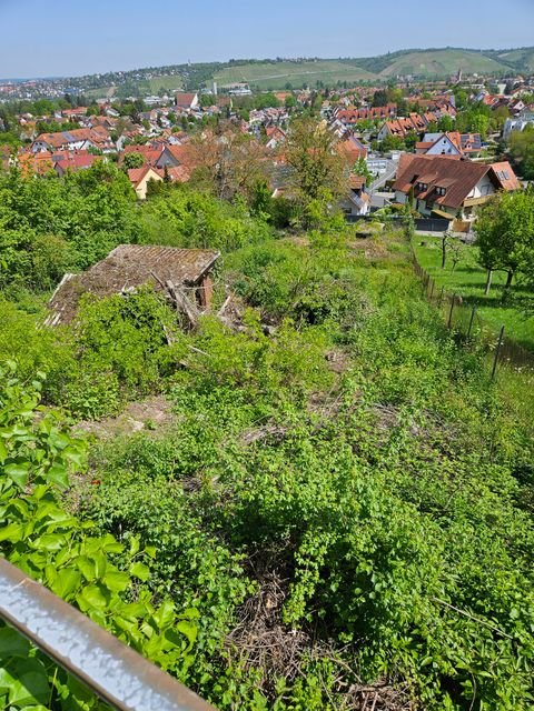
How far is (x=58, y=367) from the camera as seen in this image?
8617mm

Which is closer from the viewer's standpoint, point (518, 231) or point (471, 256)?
point (518, 231)

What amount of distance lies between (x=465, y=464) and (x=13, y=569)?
20.2ft

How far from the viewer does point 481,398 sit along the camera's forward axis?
8367mm

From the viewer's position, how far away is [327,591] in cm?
421

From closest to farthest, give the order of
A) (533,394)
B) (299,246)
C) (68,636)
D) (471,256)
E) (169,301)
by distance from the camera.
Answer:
(68,636), (533,394), (169,301), (299,246), (471,256)

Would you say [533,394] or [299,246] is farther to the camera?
[299,246]

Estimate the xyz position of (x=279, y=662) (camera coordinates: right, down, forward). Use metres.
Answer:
(0.11, 2.53, 3.93)

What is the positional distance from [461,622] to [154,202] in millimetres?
22162

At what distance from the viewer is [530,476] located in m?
6.59

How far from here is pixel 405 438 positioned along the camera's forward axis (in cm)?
588

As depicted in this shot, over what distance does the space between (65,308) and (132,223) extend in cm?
727

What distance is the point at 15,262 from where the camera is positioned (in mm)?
15312

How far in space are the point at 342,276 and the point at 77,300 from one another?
779 cm

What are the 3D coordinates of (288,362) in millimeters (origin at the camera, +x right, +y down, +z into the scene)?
(397, 132, 8758)

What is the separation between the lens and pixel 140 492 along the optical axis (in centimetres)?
514

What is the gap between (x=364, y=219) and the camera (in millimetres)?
31625

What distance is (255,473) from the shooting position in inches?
199

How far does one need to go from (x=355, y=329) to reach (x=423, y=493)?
6.72 m

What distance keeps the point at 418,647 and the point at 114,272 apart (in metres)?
11.3

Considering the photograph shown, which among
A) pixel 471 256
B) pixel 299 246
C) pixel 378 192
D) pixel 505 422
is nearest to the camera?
pixel 505 422

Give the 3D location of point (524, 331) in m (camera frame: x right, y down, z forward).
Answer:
(8.72, -0.81, 16.20)

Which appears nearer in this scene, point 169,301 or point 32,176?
point 169,301
